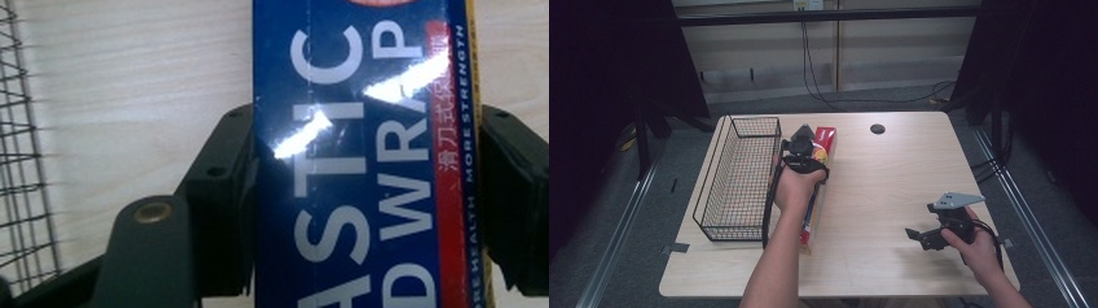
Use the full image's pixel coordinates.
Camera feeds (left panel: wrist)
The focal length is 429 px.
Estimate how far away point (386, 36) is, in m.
0.08
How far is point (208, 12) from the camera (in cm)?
21.1
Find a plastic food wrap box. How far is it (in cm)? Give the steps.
Position in the image: (362, 129)
Edges: (253, 109), (480, 107)
Size in pixels = √((480 − 253)² + (109 − 107)²) = 227 px
Real size ≈ 4.4 cm
Distance = focal length × real size / size in pixels = 429 × 4.4 / 227 = 8.3 cm
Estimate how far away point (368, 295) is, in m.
0.07
